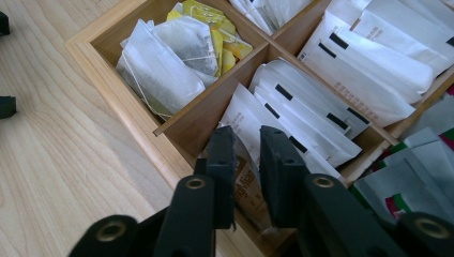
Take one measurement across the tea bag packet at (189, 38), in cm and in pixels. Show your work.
Physical span ≈ 3.5 cm
Edges: (170, 20), (216, 63)
Span in pixels = √((216 - 170)² + (63 - 20)²) = 63 px
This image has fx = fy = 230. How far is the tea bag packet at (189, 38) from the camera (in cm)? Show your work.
Depth = focal length × physical span / span in pixels = 230 × 3.5 / 63 = 12.8 cm
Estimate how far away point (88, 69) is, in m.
0.120
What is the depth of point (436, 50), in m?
0.105
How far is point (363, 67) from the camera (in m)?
0.102
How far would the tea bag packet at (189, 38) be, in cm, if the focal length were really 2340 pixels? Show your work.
Depth = focal length × physical span / span in pixels = 2340 × 3.5 / 63 = 130.0 cm
